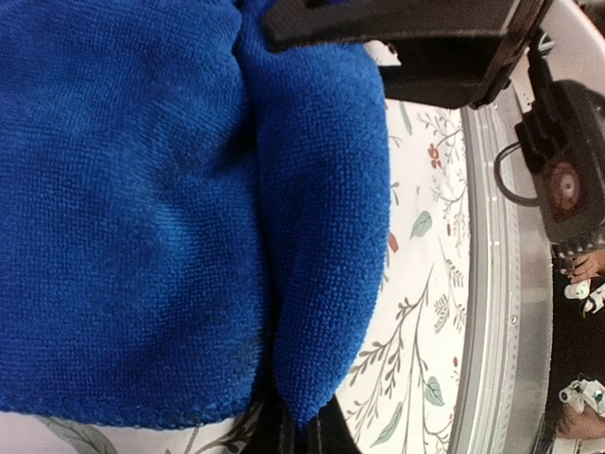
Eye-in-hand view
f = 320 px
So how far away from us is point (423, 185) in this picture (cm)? approx. 18.0 cm
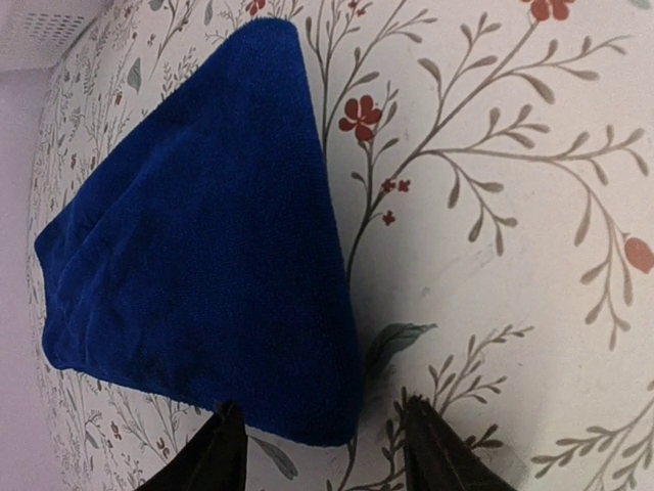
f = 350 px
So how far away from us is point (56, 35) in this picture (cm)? approx. 26.7 cm
